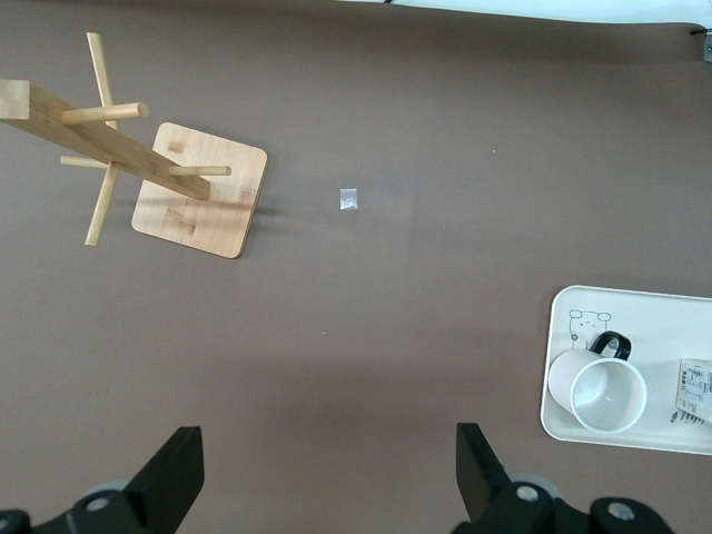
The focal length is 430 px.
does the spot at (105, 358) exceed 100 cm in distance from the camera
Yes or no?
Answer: no
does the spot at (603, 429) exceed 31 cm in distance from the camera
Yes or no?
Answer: yes
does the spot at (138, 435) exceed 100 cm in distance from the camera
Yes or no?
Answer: no
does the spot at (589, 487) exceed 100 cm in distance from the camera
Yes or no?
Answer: no
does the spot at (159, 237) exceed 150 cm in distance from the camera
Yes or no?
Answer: no
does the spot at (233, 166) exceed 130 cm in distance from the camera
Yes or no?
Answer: no
